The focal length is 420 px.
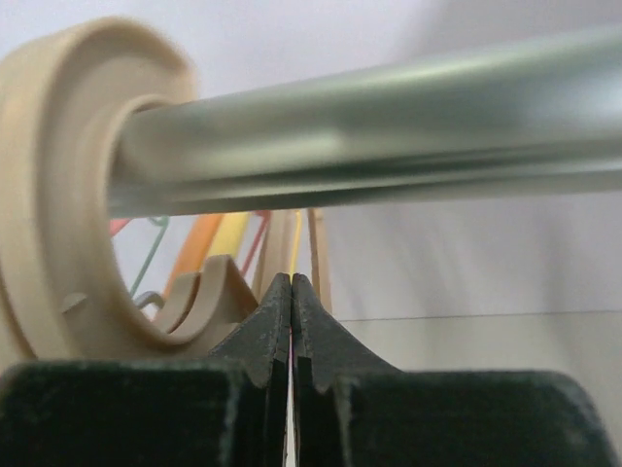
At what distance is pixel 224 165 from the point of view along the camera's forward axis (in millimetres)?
98

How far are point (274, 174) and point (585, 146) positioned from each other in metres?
0.061

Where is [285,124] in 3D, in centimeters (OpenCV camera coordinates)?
(-0.6, -2.4, 9.1)

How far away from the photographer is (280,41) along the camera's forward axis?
1.350 feet

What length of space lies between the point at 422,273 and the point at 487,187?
0.534 meters

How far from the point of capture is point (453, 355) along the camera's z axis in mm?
601

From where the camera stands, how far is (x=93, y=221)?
96mm

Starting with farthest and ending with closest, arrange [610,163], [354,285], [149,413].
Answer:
[354,285] > [610,163] > [149,413]

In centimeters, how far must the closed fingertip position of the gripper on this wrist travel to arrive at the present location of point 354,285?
50.4

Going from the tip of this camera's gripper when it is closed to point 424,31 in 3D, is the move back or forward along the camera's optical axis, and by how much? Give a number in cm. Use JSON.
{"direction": "forward", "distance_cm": 23.7}

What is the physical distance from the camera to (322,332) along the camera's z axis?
92mm

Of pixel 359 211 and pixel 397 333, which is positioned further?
pixel 397 333

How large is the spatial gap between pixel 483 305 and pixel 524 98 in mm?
603

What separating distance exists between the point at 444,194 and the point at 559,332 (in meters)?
0.598

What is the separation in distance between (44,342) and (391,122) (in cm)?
8.7

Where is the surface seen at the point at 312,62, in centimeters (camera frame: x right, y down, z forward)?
(0.1, -17.1, 41.9)

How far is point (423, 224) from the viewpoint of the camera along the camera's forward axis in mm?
539

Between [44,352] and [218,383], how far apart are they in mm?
77

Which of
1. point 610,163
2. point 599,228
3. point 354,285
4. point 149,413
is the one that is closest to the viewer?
point 149,413

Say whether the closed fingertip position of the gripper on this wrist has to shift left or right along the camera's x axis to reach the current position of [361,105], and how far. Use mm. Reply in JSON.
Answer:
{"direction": "right", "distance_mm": 17}

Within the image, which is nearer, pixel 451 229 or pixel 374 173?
pixel 374 173

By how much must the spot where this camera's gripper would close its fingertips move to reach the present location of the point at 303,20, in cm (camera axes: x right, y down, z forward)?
(0.0, -21.9, 24.7)

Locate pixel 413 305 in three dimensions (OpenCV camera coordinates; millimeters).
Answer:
(157, 110, 651)

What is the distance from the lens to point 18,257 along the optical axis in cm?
8.4

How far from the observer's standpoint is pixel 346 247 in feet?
1.942

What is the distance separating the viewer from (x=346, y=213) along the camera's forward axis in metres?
0.549

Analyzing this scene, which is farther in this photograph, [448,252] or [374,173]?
[448,252]
